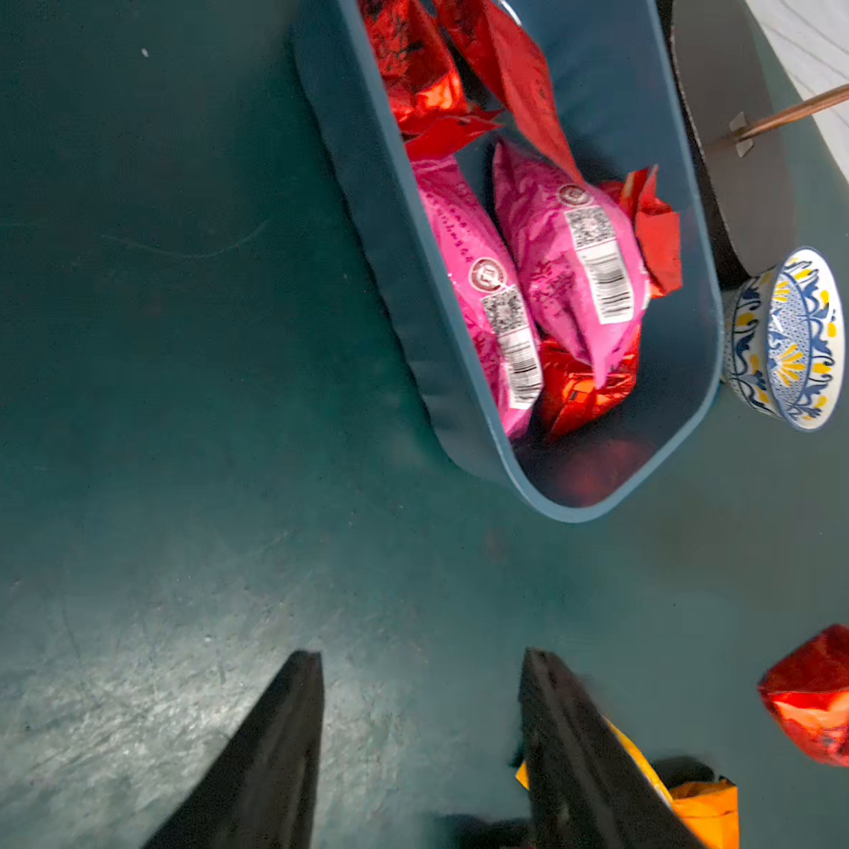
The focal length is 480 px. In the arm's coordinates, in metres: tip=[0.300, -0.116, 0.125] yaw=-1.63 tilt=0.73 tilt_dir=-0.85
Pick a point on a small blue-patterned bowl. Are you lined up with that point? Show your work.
Small blue-patterned bowl: at (760, 325)
Where the gripper would land if lowered vertically: (275, 555)
Gap right in the picture ≈ 0.291 m
Gap up in the picture ≈ 0.108 m
Picture right, in the arm's axes = (cos(yaw), sin(yaw)) = (cos(-1.63), sin(-1.63)) = (-0.059, -0.998)
Picture up, in the arm's axes = (-sin(yaw), cos(yaw)) = (0.998, -0.059)
Move = gap right × picture right + gap up × picture up = 0.291 × (-0.059, -0.998) + 0.108 × (0.998, -0.059) = (0.091, -0.297) m
New position = tip + move = (0.300, -0.116) + (0.091, -0.297) = (0.391, -0.413) m
Length of the move = √(0.091² + (-0.297)²) = 0.311 m
Lined up (within 0.02 m)? 0.311 ≥ 0.02, so no
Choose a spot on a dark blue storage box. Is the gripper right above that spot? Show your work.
Dark blue storage box: at (599, 39)
Where the gripper would land if lowered vertically: (275, 555)
Gap right in the picture ≈ 0.140 m
Gap up in the picture ≈ 0.223 m
Picture right, in the arm's axes = (cos(yaw), sin(yaw)) = (cos(-1.63), sin(-1.63)) = (-0.059, -0.998)
Picture up, in the arm's axes = (-sin(yaw), cos(yaw)) = (0.998, -0.059)
Move = gap right × picture right + gap up × picture up = 0.140 × (-0.059, -0.998) + 0.223 × (0.998, -0.059) = (0.214, -0.153) m
New position = tip + move = (0.300, -0.116) + (0.214, -0.153) = (0.514, -0.269) m
Length of the move = √(0.214² + (-0.153)²) = 0.263 m
Lined up (within 0.02 m)? 0.263 ≥ 0.02, so no
